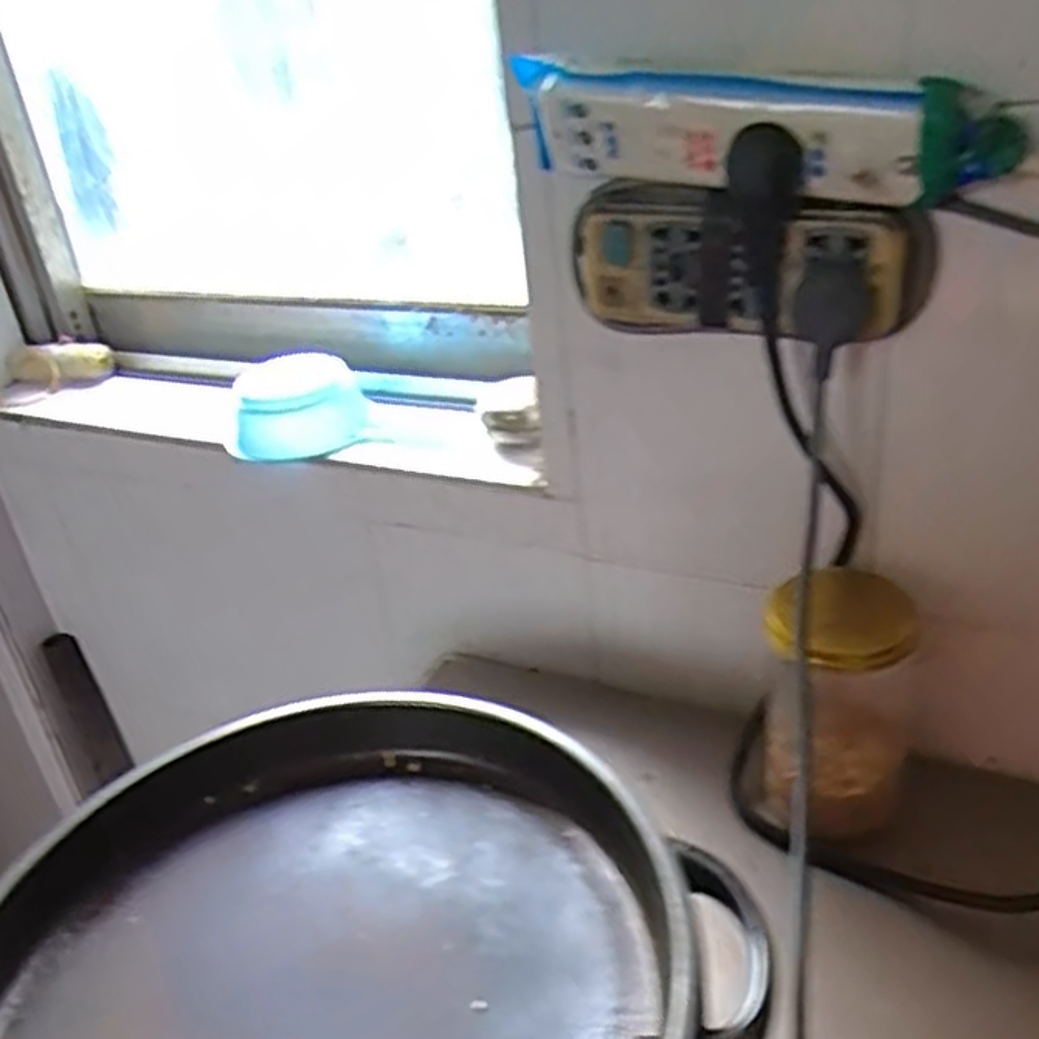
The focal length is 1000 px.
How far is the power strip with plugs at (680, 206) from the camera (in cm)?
53.4
